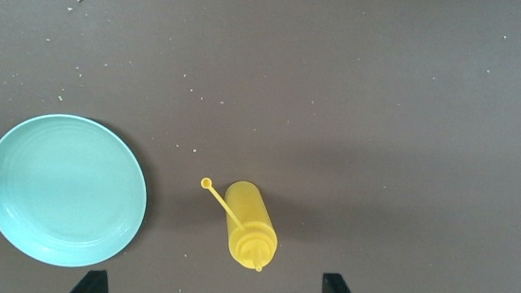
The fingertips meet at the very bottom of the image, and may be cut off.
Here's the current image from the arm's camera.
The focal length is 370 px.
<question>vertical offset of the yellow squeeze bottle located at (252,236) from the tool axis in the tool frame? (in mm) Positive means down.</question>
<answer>44</answer>
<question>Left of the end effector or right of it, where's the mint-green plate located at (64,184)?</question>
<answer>left</answer>
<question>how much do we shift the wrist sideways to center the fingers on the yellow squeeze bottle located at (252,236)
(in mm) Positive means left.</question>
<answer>-21</answer>
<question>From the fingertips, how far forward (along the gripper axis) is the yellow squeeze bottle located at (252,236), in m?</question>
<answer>0.176</answer>
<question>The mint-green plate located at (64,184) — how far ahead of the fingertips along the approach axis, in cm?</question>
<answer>30.8</answer>
